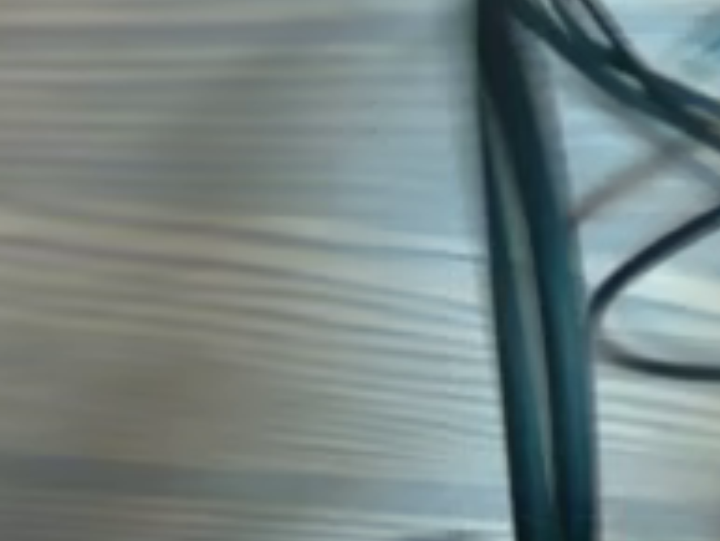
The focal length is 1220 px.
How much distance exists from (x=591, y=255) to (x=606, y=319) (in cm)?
2.0

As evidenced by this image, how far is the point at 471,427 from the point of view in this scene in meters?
0.363

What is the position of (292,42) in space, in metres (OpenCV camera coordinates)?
(-0.018, -0.066, 0.356)

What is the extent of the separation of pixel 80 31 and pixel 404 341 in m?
0.127

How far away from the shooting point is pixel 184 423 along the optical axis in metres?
0.362

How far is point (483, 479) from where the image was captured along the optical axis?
0.364 meters

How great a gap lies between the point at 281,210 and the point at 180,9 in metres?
0.064

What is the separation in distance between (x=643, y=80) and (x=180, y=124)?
136mm

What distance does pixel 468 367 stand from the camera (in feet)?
1.189

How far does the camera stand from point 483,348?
1.188 feet

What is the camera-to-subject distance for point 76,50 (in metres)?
0.355

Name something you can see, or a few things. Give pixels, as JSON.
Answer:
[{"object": "doubled cable", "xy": [535, 322]}]

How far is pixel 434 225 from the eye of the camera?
36.0 cm

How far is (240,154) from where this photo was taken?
0.357 metres

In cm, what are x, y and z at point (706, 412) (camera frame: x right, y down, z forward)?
(10.7, 4.4, 36.5)
